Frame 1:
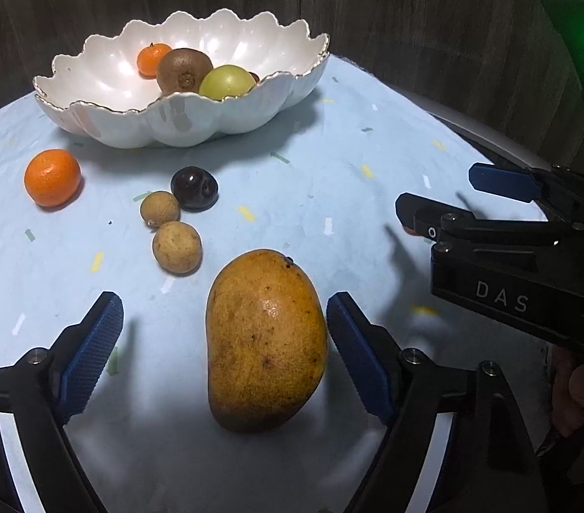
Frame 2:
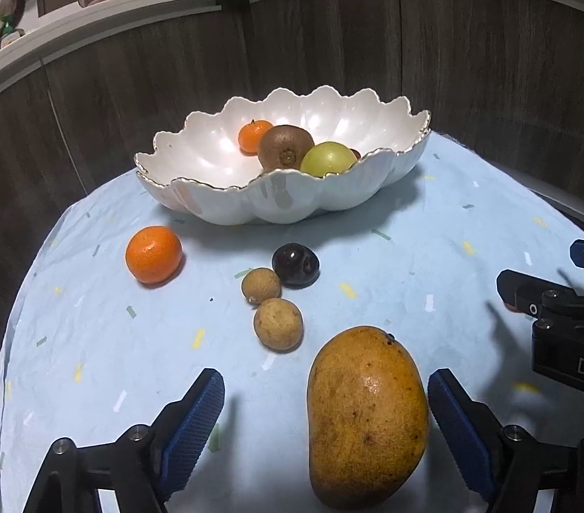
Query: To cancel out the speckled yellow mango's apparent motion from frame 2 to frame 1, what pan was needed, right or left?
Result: Left.
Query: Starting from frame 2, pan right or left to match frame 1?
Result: Right.
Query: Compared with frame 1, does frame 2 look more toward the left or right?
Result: Left.
